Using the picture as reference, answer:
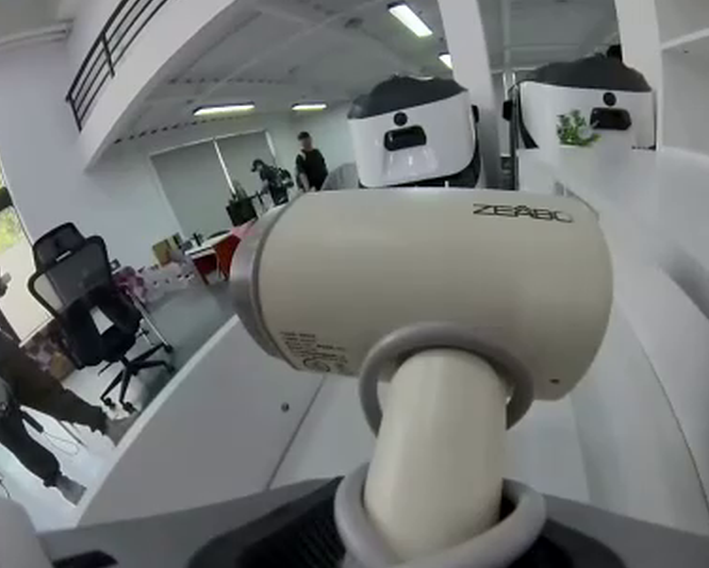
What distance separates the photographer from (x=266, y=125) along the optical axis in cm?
595.7

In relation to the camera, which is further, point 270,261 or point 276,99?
point 276,99

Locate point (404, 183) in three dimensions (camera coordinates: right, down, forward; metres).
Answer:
(0.195, -0.416, 1.180)

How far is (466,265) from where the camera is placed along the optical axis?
0.285 feet

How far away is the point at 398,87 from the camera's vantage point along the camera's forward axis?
105.6cm

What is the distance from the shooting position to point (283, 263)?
0.109 meters

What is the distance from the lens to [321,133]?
638.7 cm

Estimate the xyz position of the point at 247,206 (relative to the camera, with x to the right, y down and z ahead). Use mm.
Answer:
(-1971, -1454, 5415)

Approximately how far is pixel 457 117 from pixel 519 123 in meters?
0.320

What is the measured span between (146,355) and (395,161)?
7.038ft

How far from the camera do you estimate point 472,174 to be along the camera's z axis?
1.114 metres

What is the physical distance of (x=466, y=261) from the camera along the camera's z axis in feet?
0.286

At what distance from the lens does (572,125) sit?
660 mm

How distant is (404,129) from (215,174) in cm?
564.1

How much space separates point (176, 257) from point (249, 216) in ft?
4.876

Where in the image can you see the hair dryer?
(423,289)
